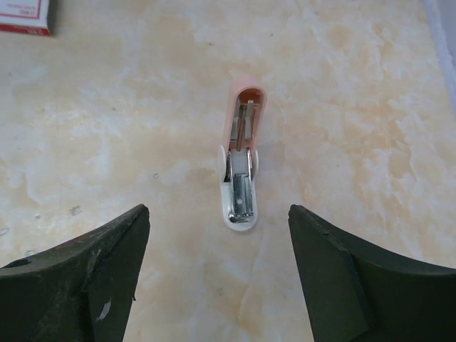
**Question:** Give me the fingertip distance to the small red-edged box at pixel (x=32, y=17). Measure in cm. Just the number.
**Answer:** 21.1

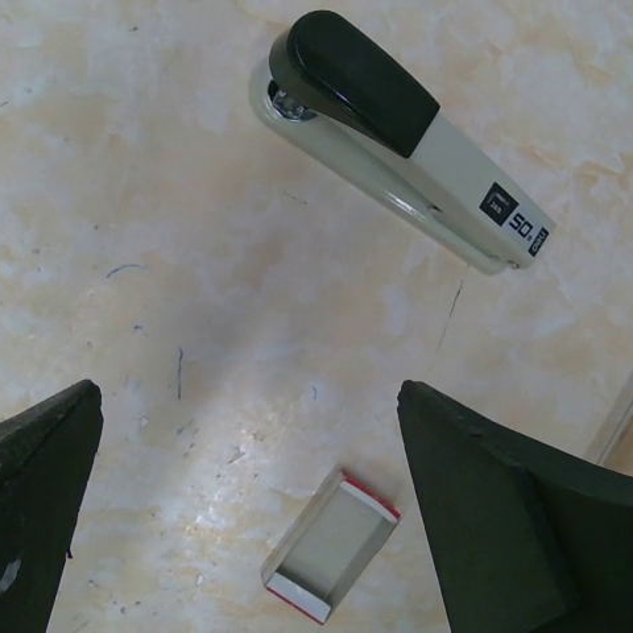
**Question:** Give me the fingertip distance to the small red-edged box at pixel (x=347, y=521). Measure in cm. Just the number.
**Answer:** 14.4

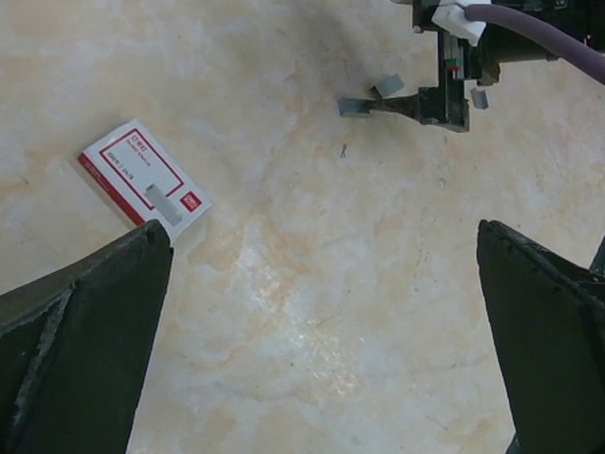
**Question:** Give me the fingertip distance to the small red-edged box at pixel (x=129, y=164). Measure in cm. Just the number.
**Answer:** 17.9

